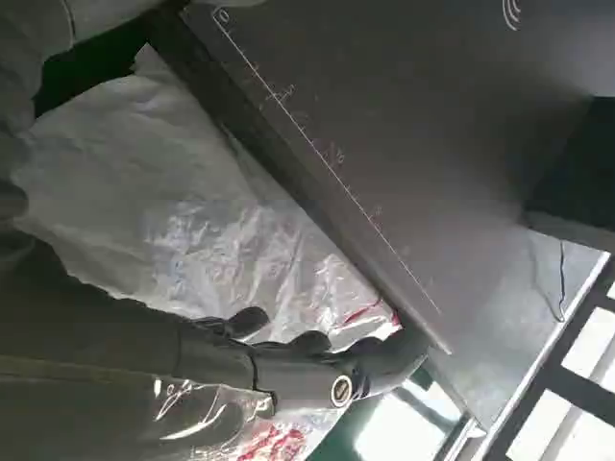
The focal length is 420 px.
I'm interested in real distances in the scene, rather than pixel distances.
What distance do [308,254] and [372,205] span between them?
6.0 centimetres

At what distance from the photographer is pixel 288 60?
186mm

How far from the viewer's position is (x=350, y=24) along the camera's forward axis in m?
0.199

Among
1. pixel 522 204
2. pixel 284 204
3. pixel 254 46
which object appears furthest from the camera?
pixel 522 204

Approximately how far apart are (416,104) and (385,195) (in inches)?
2.22

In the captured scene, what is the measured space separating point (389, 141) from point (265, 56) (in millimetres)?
92

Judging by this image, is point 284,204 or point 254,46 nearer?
point 254,46

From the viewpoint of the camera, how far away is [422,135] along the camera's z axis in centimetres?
25.5

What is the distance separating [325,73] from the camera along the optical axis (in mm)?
199

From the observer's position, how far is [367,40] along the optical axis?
0.683 feet

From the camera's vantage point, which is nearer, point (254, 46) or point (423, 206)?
point (254, 46)

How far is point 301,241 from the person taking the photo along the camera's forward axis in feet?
0.900

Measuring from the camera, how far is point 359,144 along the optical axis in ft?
0.744

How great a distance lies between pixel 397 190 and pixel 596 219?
175mm

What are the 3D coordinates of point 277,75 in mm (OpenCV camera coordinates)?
(-13, -69, 186)

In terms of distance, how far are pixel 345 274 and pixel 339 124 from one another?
11.9 centimetres

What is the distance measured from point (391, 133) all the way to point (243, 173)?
0.088 metres

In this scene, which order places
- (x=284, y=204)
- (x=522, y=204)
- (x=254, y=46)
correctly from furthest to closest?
(x=522, y=204), (x=284, y=204), (x=254, y=46)

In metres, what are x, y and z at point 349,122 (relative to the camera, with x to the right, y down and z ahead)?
(0.022, -0.057, 0.218)

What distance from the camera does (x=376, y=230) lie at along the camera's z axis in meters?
0.255

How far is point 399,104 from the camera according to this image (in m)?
0.235

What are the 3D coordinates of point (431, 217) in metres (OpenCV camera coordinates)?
(0.086, -0.009, 0.285)

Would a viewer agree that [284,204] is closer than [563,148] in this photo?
Yes
